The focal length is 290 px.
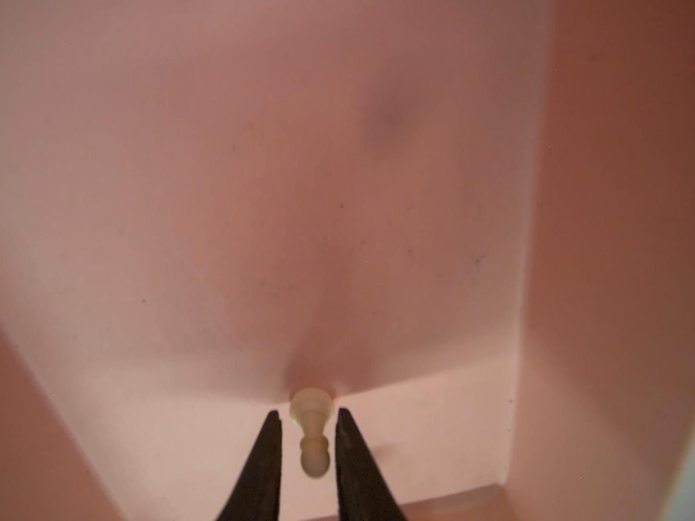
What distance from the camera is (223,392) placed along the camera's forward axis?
0.327 ft

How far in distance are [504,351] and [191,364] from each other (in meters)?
0.11

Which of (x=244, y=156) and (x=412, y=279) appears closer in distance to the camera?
(x=244, y=156)

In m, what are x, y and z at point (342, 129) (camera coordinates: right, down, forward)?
(-0.002, -0.032, 0.077)

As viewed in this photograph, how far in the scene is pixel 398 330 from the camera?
10.2cm

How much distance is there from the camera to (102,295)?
80 millimetres

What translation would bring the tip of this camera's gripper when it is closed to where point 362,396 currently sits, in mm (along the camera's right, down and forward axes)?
(19, -3, 16)

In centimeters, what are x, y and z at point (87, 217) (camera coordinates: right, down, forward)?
(-7.2, -1.1, 7.2)

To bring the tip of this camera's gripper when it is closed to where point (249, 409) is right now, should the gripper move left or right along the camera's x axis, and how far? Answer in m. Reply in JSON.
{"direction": "left", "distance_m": 0.022}

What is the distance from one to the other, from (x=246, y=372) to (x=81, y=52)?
0.10 metres

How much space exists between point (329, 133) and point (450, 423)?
0.11 meters

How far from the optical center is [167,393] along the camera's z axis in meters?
0.10

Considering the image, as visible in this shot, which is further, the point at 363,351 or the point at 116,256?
the point at 363,351

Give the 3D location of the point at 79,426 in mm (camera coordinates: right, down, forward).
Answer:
(-98, 57, 94)

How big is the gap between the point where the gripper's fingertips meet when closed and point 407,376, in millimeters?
40

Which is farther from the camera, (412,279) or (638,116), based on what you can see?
(412,279)

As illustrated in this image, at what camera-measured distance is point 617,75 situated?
70 millimetres

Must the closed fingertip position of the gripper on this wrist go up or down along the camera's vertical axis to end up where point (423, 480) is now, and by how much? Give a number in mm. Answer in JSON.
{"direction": "down", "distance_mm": 38}

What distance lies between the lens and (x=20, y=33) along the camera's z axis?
5.6 cm

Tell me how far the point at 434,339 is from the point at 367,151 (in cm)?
6.3

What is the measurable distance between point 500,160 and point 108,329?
0.13 meters

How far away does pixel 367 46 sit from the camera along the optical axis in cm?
7.1

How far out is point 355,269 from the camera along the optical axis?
0.09 metres

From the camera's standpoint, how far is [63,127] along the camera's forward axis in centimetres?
6.4

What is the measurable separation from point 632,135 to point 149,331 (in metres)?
0.13
